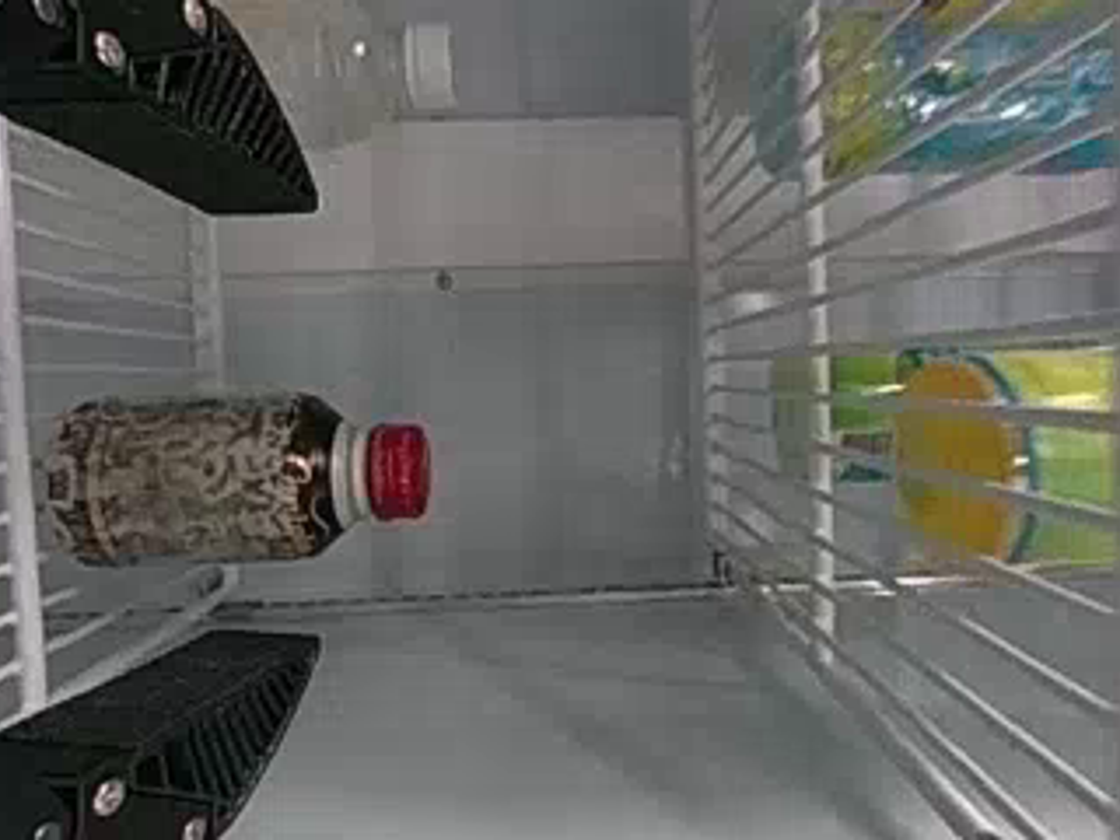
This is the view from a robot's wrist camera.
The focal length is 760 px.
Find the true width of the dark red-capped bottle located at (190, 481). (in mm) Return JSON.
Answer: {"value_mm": 61}
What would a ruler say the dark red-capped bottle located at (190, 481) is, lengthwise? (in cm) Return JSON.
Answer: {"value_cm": 13.2}
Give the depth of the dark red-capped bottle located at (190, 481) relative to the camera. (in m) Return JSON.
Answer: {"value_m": 0.265}
